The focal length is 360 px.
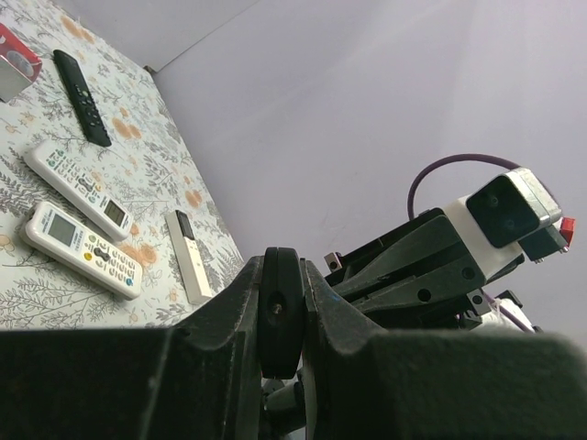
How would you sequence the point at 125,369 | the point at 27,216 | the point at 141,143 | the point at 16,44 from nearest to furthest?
the point at 125,369 → the point at 27,216 → the point at 16,44 → the point at 141,143

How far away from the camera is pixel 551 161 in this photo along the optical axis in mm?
713

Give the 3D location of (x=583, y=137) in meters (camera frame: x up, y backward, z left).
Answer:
(0.169, -0.701, -0.587)

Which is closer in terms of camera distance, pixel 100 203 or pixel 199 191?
pixel 100 203

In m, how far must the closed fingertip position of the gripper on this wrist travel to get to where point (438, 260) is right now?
0.135

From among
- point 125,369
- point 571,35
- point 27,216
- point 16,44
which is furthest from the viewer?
point 571,35

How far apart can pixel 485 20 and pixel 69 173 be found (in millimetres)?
833

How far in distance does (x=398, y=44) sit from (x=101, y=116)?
62.4cm

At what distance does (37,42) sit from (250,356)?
0.602 meters

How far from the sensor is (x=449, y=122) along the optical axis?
0.757 m

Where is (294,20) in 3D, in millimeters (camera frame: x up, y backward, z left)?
(476, -838, -20)

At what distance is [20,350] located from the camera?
0.033m

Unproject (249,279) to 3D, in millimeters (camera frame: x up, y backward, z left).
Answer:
(-18, -115, 12)

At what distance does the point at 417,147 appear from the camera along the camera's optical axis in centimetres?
77.1

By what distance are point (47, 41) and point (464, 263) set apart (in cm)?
61.9

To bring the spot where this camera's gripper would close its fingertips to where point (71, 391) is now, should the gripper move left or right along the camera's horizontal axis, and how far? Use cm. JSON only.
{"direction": "left", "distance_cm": 1.7}

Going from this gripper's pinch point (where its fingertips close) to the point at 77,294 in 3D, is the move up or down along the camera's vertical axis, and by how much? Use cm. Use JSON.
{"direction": "down", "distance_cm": 5.0}

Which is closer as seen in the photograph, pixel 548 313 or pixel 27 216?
pixel 27 216

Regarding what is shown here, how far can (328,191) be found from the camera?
81.2 centimetres

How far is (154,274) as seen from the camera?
0.473 meters

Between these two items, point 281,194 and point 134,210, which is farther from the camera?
point 281,194

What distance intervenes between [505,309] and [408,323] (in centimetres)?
30.0

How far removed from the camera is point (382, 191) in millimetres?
786

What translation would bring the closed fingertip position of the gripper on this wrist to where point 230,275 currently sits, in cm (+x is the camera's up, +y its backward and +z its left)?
(-8.3, -54.7, 10.6)

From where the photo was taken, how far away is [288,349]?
0.307ft

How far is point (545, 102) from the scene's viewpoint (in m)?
0.717

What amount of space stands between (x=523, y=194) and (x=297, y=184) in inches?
24.51
